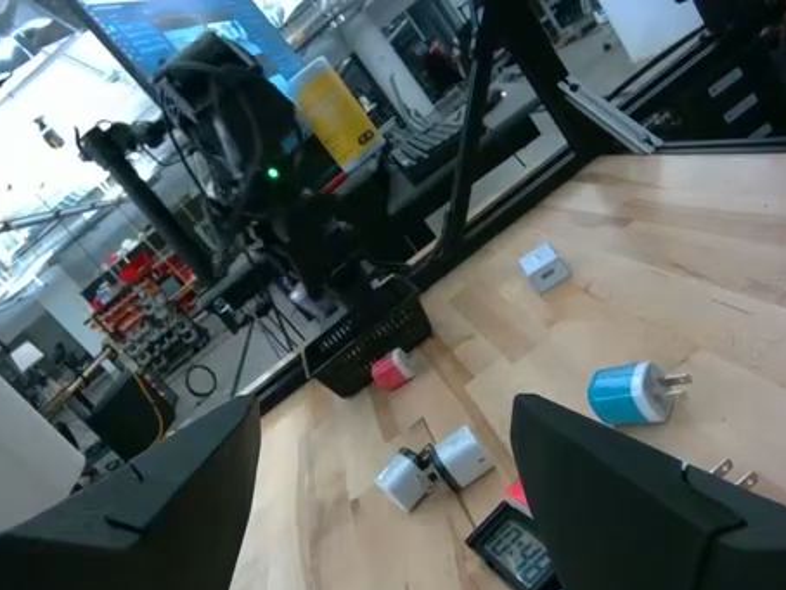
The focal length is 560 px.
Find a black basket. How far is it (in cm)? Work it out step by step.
Pixel: (385, 326)
Opposite edges: (319, 380), (417, 300)
Size in the image = √((417 - 319)² + (380 - 300)²) = 127 px
Physical size ≈ 13.9 cm
Depth = focal length · physical size / size in the image = 560 · 13.9 / 127 = 61.3 cm
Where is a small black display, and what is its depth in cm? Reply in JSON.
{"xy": [502, 542], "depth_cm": 30.4}
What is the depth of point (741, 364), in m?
0.306
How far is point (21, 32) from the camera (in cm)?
346.4
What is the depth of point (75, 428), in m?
4.105
